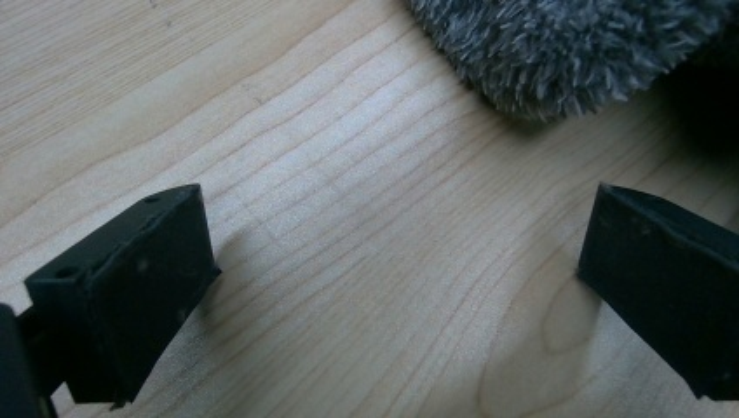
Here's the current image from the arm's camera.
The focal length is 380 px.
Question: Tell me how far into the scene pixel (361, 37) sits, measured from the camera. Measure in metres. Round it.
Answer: 0.13 metres

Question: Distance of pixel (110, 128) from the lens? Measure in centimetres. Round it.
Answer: 12 centimetres

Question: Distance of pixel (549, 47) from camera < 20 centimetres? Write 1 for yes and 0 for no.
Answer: 1

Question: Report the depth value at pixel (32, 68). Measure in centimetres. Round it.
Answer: 13 centimetres

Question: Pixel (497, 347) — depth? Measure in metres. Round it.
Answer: 0.10 metres

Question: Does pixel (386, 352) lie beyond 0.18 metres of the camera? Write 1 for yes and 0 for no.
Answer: 0

